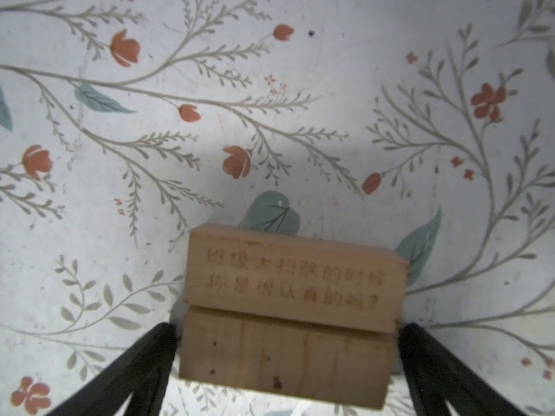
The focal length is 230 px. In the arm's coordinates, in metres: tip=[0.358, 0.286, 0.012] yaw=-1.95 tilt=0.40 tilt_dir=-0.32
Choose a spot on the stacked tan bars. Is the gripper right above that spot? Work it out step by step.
Stacked tan bars: pixel (292, 287)
Where the gripper would land: (286, 336)
Error right in the image ≈ 0.002 m
Error up in the image ≈ 0.025 m
Image right, in the arm's axes = (cos(yaw), sin(yaw)) = (cos(-1.95), sin(-1.95)) = (-0.370, -0.929)
Image up, in the arm's axes = (-sin(yaw), cos(yaw)) = (0.929, -0.370)
Move = error right × image right + error up × image up = 0.002 × (-0.370, -0.929) + 0.025 × (0.929, -0.370) = (0.022, -0.011) m
New position = tip + move = (0.358, 0.286) + (0.022, -0.011) = (0.380, 0.275) m
Distance to move = √(0.022² + (-0.011)²) = 0.025 m
Lined up (within 0.02 m)? 0.025 ≥ 0.02, so no
